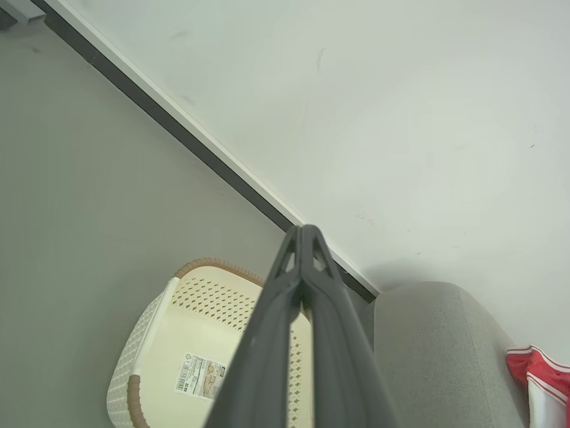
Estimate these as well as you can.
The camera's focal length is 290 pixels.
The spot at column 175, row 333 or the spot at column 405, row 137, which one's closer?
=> The spot at column 175, row 333.
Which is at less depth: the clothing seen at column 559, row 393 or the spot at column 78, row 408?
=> The spot at column 78, row 408.
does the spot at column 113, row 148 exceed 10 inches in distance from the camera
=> Yes.
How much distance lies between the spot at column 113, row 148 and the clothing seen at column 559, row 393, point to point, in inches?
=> 37.5 inches.
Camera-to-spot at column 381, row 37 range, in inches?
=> 19.2 inches.
